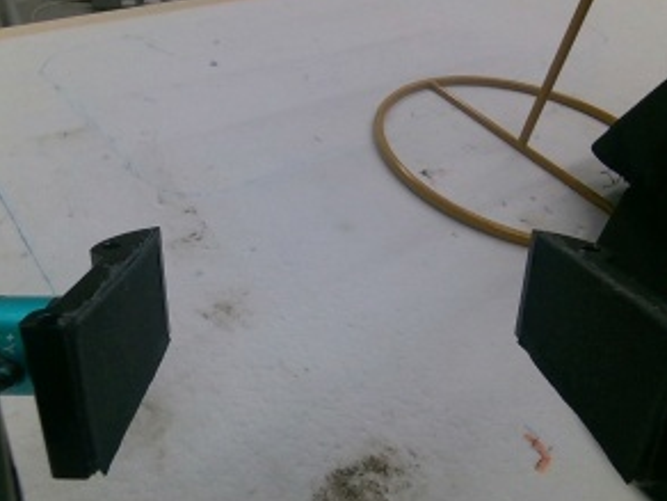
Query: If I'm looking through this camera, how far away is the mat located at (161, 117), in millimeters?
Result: 271 mm
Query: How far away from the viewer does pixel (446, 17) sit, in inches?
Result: 17.9 in
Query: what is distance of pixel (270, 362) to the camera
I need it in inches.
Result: 6.5 in
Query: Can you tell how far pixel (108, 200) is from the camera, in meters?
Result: 0.215 m
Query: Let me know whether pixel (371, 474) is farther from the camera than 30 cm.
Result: nope
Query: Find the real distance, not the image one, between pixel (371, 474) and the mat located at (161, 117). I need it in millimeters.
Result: 217 mm
